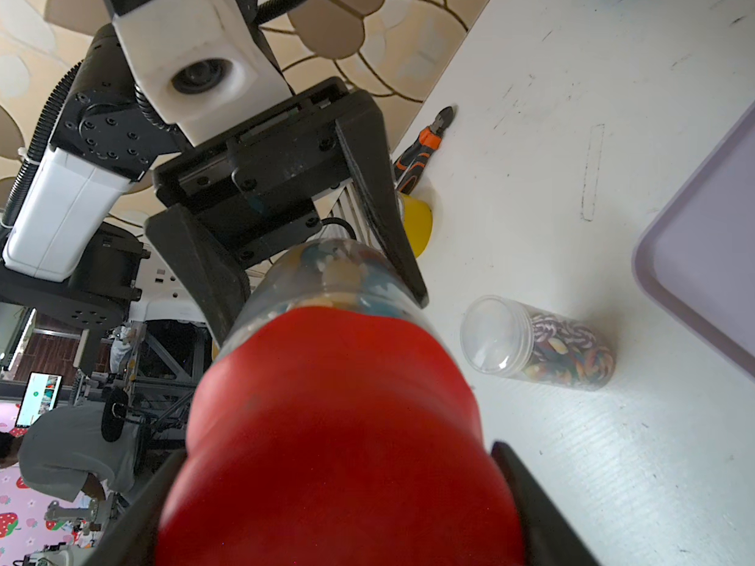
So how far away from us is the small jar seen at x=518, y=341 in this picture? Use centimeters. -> approximately 27.8 cm
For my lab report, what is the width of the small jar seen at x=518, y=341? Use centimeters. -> approximately 4.9 cm
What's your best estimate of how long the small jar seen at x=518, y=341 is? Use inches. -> approximately 4.8 in
